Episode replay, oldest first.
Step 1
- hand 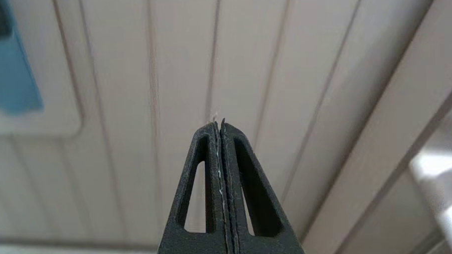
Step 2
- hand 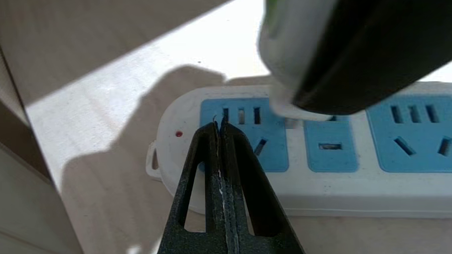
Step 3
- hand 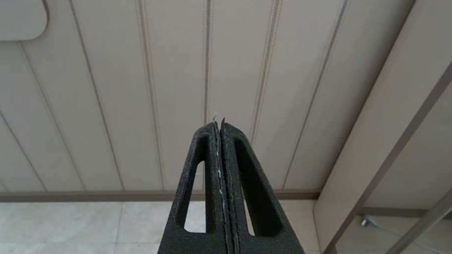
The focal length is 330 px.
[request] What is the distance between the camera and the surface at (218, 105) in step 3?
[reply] 78.4 cm
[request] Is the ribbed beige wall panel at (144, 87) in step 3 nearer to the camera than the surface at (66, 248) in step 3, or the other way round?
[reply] the ribbed beige wall panel at (144, 87) in step 3
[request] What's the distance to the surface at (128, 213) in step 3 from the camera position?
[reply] 98.5 cm
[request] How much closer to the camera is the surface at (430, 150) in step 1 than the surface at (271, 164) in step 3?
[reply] 34.7 cm
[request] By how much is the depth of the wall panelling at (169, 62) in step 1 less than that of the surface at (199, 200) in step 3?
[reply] 38.6 cm
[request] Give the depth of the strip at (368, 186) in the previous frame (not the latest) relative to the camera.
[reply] 12.9 cm
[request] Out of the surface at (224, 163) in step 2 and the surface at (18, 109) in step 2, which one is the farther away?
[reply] the surface at (18, 109) in step 2
